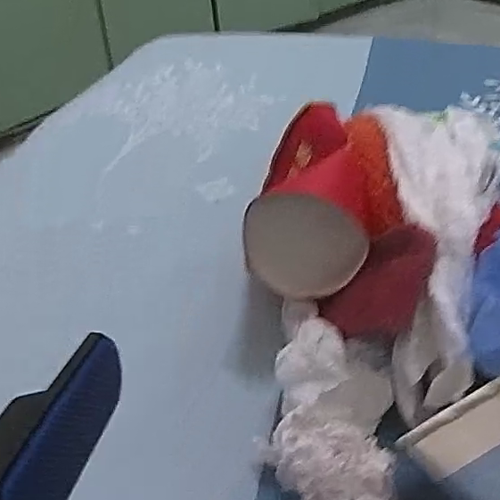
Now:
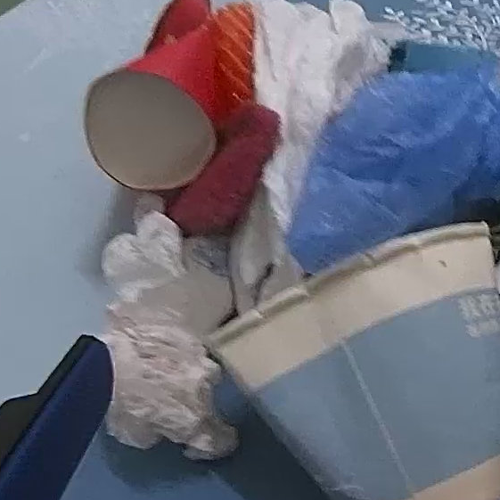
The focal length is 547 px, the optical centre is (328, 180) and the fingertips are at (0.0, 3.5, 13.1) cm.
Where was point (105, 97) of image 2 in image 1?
[263, 218]
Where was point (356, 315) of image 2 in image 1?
out of view
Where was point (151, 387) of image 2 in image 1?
[347, 480]
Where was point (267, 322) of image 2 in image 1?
[459, 418]
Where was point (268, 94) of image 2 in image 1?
[417, 210]
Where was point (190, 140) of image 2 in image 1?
[344, 252]
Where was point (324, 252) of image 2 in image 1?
out of view
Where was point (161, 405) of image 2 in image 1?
[355, 494]
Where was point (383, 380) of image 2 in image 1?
out of view
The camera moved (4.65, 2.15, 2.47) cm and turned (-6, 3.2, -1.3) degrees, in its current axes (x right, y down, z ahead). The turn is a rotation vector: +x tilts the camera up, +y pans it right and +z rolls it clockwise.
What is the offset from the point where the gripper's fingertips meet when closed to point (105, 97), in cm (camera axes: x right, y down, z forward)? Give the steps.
In image 1: (263, 218)
Lens distortion: too large to triangulate
Depth: about 19.2 cm
Right of the camera: about -8.4 cm
Down from the camera: about -3.1 cm
From the fingertips = (right, down, depth) - fingertips = (-8.4, -3.1, 19.2) - (0.0, 3.5, 13.1) = (-8.4, -6.6, 6.1) cm
If I closed now, would that point be between the fingertips? no
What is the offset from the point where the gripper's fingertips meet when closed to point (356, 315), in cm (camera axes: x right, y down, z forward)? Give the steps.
In image 1: out of view, so can't triangulate
Depth: about 13.6 cm
Right of the camera = (x - centre x) * depth / focal length = (356 - 328) * 13.6 / 547 = 0.7 cm
Down from the camera = (y - centre y) * depth / focal length = (315 - 180) * 13.6 / 547 = 3.4 cm
From the fingertips = (right, down, depth) - fingertips = (0.7, 3.4, 13.6) - (0.0, 3.5, 13.1) = (0.7, -0.1, 0.5) cm
If I closed now, would that point be between the fingertips? maybe
